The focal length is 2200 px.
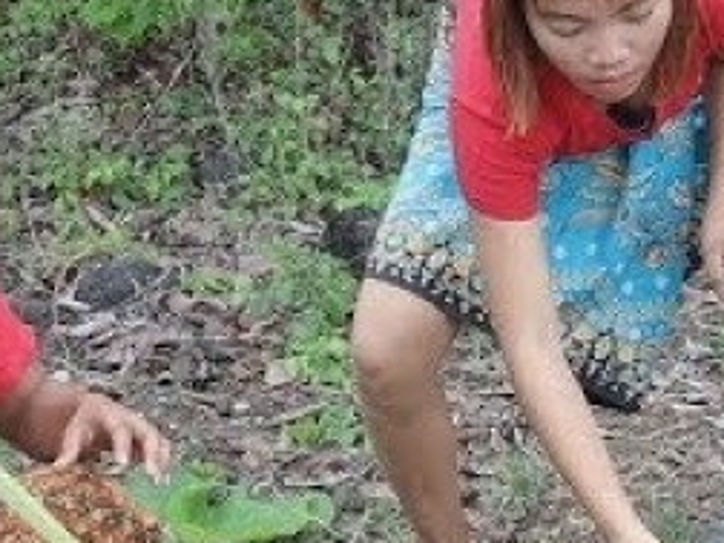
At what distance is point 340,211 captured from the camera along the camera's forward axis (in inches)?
204

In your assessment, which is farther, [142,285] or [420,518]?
[142,285]

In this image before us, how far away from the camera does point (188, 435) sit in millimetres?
4451

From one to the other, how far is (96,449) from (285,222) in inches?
99.4

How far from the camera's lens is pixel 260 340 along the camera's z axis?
191 inches

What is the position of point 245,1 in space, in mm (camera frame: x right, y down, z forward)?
(-312, -724, 5917)

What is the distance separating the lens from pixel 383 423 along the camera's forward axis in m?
3.56

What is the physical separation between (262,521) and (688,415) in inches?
37.2

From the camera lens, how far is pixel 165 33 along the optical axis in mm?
6139

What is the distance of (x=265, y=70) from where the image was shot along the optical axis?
5.95 meters

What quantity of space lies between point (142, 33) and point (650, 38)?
2948mm

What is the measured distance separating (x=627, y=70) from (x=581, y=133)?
0.96ft

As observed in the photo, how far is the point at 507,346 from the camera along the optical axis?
10.5ft

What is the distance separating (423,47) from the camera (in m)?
5.87

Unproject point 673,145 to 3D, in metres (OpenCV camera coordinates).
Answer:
(0.48, -0.20, 3.43)

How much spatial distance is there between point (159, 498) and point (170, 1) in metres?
1.97

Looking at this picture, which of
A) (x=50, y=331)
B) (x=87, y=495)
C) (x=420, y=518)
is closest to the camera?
(x=87, y=495)

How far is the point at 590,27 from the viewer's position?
300cm

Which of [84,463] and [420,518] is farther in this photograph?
[420,518]

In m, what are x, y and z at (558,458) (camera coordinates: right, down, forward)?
(0.28, 0.27, 3.13)

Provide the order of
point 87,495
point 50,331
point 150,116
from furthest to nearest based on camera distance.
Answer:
point 150,116 > point 50,331 > point 87,495

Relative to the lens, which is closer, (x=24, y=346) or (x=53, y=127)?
(x=24, y=346)

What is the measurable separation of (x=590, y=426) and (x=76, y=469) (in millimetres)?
775
